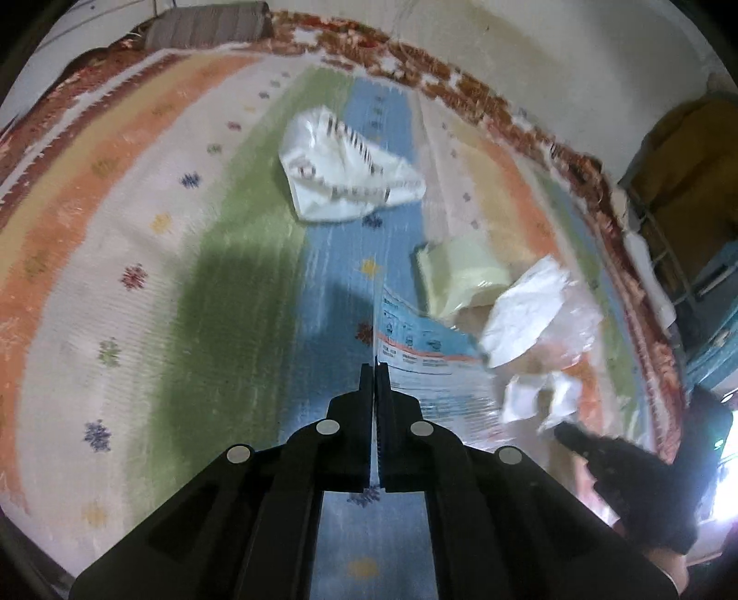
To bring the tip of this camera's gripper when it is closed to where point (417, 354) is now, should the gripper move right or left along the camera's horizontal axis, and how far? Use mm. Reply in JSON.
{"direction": "right", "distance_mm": 35}

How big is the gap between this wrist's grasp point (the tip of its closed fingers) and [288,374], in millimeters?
76

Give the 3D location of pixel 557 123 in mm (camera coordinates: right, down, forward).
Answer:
(724, -712, 767)

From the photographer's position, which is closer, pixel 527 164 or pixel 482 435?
pixel 482 435

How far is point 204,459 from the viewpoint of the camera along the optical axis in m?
0.13

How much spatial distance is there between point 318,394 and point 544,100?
3.889 ft

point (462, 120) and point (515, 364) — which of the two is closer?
point (515, 364)

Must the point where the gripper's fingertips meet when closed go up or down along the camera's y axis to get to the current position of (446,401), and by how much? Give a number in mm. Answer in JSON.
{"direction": "down", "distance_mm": 42}

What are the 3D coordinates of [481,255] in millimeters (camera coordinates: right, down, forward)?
(97, -45, 239)

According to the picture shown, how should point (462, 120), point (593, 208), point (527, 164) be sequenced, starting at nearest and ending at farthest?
point (462, 120)
point (527, 164)
point (593, 208)

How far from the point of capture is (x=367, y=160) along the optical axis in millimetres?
236

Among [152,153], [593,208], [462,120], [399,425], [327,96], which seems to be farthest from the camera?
[593,208]

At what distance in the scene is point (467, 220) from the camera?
0.35 meters

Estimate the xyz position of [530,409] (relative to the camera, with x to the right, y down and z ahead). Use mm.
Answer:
(143, 95, 217)

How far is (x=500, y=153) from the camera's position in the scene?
56.5 cm

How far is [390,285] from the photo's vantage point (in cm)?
24.7

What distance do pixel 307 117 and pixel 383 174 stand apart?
88mm

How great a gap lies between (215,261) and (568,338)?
0.34 meters

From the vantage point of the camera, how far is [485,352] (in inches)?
9.31

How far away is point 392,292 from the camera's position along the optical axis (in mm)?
244

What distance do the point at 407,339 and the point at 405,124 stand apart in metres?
0.40

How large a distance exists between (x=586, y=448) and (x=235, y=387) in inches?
10.43

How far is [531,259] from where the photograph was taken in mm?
375

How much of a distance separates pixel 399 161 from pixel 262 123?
0.20m

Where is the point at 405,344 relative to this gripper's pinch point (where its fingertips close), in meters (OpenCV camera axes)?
(0.025, -0.004, 0.091)

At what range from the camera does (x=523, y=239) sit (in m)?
0.39

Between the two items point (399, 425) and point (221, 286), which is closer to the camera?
point (399, 425)
